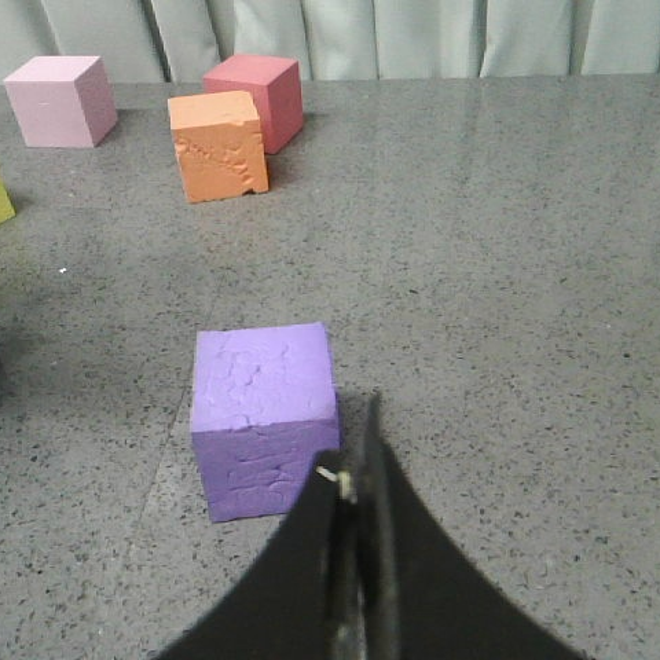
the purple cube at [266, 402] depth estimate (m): 0.274
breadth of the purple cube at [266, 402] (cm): 5.7
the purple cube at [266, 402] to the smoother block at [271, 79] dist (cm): 35.5
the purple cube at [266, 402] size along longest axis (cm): 8.2
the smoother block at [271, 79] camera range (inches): 21.5
